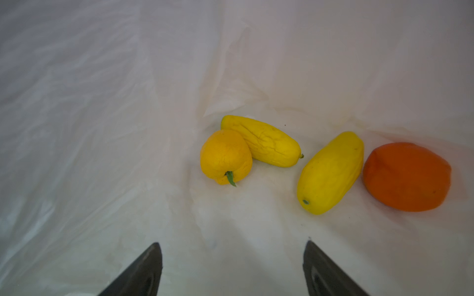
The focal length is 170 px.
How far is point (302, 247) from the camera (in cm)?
18.3
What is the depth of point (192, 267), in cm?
16.9
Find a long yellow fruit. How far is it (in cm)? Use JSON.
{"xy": [331, 172], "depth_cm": 19.2}
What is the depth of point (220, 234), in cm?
18.9
